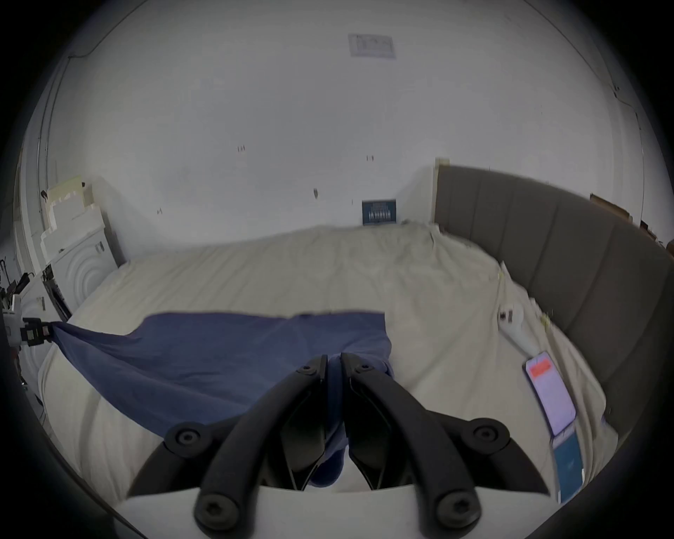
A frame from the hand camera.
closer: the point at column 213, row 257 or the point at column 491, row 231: The point at column 491, row 231.
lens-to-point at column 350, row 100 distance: 69.7 cm.
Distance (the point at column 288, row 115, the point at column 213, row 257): 72.4 cm.
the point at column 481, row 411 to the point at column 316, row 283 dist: 46.5 cm.
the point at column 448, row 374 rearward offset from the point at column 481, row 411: 6.7 cm.
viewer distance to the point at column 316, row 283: 53.0 cm.
